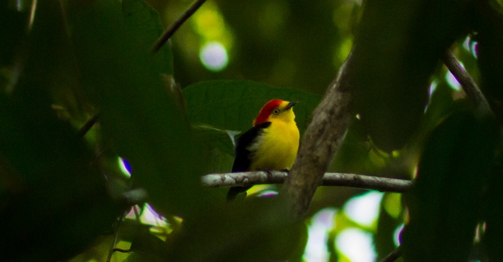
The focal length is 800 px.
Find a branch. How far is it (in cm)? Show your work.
Position in the image: (326, 181)
Opposite edges: (200, 178), (412, 184)
Size in pixels = √((412 − 200)² + (184 − 178)²) = 212 px
True size ≈ 18.4 cm
Depth = focal length × true size / size in pixels = 800 × 18.4 / 212 = 69.4 cm
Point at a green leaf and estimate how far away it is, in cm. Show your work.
Position in the image: (242, 103)
Opposite edges: (186, 102), (317, 103)
Size in pixels = √((317 − 186)² + (103 − 102)²) = 131 px
True size ≈ 10.7 cm
Depth = focal length × true size / size in pixels = 800 × 10.7 / 131 = 65.3 cm
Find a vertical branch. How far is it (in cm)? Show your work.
Position in the image: (319, 144)
Opposite edges: (292, 213), (352, 52)
Size in pixels = √((352 − 292)² + (213 − 52)²) = 172 px
True size ≈ 12.5 cm
Depth = focal length × true size / size in pixels = 800 × 12.5 / 172 = 58.1 cm
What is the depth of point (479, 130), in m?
0.41
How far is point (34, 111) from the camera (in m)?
0.39
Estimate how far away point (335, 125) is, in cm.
58.3
